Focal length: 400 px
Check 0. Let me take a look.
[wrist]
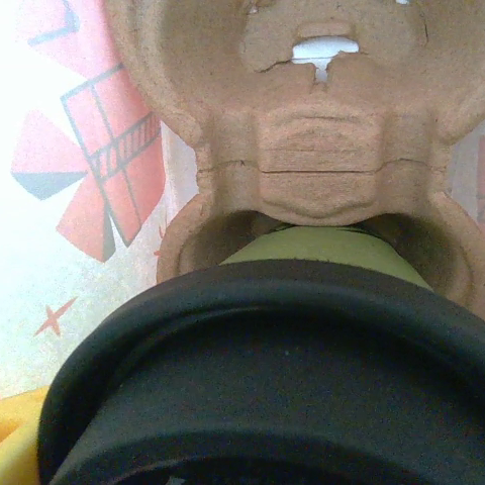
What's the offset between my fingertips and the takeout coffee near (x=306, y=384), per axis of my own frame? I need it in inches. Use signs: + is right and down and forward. (0.1, -1.4, -1.2)
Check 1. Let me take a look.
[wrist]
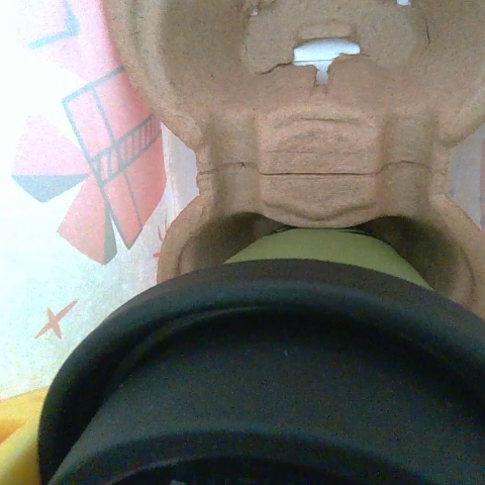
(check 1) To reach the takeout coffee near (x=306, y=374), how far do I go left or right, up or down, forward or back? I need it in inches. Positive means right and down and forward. (0.1, -1.4, -1.2)
